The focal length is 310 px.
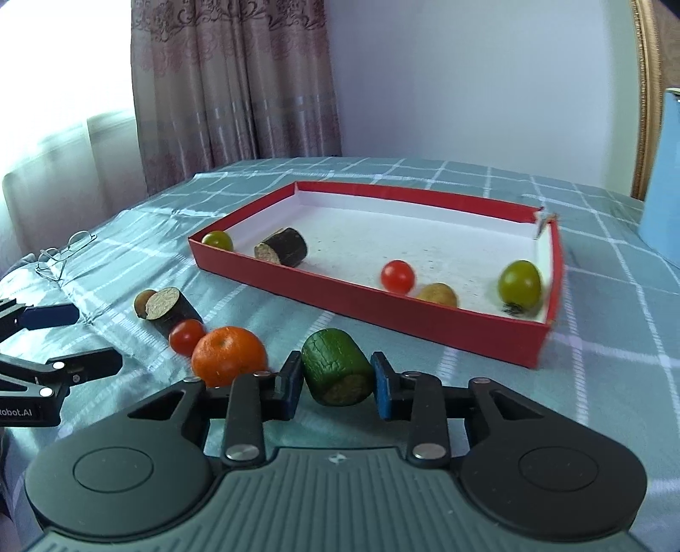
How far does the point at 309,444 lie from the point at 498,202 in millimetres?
289

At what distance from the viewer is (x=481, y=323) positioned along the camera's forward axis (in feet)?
0.536

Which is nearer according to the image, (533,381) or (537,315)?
(533,381)

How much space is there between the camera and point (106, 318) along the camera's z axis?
24.5cm

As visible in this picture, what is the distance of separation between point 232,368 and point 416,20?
4.144 ft

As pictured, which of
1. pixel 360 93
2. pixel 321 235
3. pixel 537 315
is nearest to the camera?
pixel 537 315

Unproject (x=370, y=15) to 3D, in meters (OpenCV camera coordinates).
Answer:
(0.135, -1.064, 0.929)

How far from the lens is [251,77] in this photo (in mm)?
956

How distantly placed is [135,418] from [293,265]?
217 millimetres

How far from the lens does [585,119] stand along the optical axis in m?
0.655

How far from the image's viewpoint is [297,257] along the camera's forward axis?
269 mm

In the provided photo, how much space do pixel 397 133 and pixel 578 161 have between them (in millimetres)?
711

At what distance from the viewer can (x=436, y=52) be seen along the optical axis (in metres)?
0.875

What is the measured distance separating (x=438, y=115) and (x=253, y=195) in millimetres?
864

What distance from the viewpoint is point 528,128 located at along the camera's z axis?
2.667ft

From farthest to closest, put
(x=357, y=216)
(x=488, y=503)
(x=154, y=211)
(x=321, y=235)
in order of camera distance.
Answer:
(x=154, y=211)
(x=357, y=216)
(x=321, y=235)
(x=488, y=503)

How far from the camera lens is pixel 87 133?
2.302 ft

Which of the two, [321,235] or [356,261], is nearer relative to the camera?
[356,261]

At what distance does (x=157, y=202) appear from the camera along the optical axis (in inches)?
22.48

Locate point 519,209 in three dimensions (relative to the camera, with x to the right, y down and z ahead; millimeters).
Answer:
(190, -76, 285)

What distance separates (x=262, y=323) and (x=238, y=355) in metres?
0.066

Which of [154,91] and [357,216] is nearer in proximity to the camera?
[357,216]

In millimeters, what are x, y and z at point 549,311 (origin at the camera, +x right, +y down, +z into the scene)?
(130, 18, 162)
